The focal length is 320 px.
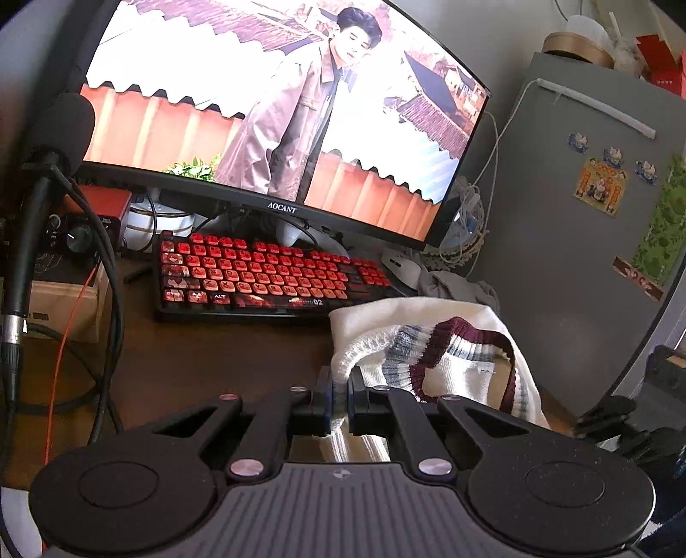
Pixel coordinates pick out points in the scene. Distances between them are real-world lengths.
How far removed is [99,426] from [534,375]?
0.643 m

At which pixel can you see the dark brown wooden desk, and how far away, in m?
(206, 356), 0.257 m

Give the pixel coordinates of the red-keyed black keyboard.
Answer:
(266, 275)

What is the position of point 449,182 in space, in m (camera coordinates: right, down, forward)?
(0.200, -0.221, 0.545)

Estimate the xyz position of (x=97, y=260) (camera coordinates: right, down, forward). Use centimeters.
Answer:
(-18.8, -3.1, 19.2)

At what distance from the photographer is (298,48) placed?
29.8cm

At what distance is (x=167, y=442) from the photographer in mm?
62

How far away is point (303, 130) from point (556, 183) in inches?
18.86

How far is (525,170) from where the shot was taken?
53.5 centimetres

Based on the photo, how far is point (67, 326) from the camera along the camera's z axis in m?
0.178

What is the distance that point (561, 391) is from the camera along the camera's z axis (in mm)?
477

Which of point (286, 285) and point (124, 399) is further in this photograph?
point (286, 285)

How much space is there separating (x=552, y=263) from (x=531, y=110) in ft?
1.109

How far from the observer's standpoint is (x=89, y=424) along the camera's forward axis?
147 mm

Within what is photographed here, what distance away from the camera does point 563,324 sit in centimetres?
48.5

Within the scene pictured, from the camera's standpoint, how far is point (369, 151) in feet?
1.409

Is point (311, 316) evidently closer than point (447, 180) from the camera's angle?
Yes

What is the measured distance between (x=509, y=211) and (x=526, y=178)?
0.264 ft
